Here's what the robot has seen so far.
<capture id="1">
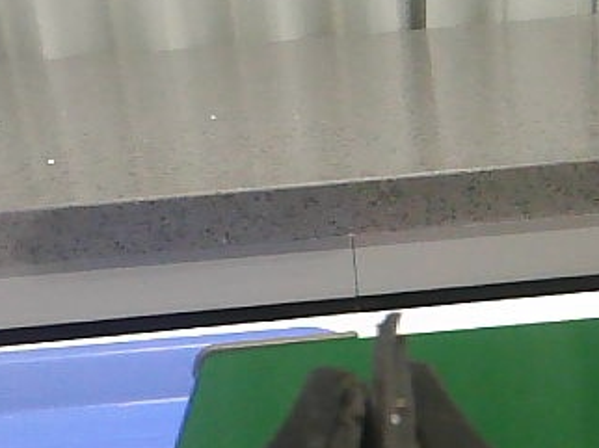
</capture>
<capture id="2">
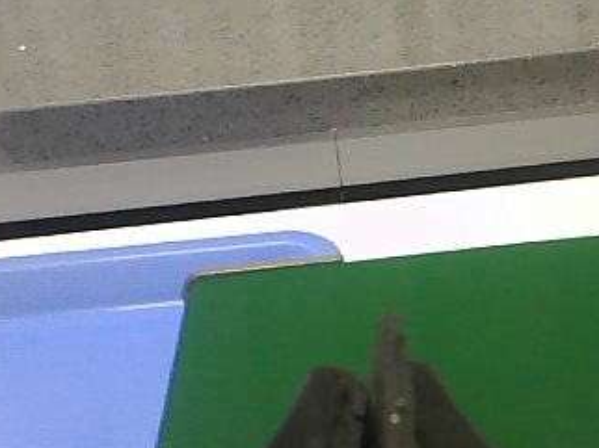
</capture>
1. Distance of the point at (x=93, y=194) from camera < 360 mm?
Nope
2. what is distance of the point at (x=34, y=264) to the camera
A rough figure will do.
557 mm
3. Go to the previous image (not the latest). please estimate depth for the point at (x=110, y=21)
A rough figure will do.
1098 mm
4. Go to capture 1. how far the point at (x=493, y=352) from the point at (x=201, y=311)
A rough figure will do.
277 mm
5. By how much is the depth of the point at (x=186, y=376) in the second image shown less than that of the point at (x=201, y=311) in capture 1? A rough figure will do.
246 mm
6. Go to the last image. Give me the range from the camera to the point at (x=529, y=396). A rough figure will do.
358 mm
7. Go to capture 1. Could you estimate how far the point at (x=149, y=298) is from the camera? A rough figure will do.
643 mm
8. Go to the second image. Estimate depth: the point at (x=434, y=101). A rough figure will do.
601 mm
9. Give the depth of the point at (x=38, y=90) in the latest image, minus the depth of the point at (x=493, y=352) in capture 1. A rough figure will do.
207 mm
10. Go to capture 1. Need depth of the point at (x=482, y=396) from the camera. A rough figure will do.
386 mm
